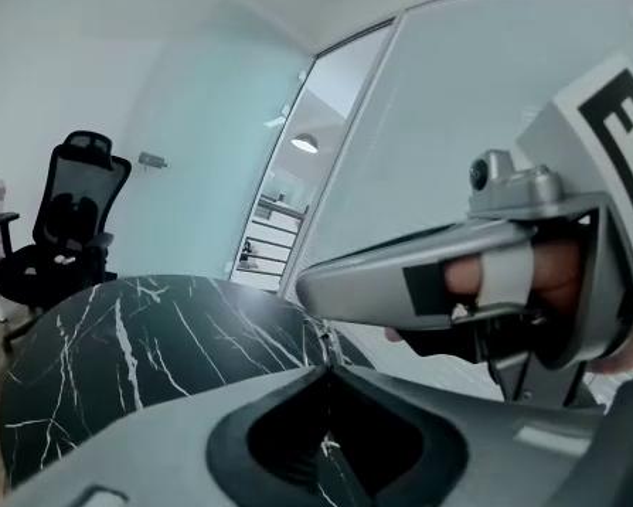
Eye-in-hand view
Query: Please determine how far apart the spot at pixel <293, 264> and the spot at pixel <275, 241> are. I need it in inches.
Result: ~59.4 inches
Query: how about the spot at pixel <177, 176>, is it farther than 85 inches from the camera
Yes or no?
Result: no
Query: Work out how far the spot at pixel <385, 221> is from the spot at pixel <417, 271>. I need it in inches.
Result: ~27.9 inches
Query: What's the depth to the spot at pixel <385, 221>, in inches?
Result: ~28.8 inches
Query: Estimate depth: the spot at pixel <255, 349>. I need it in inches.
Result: ~18.5 inches
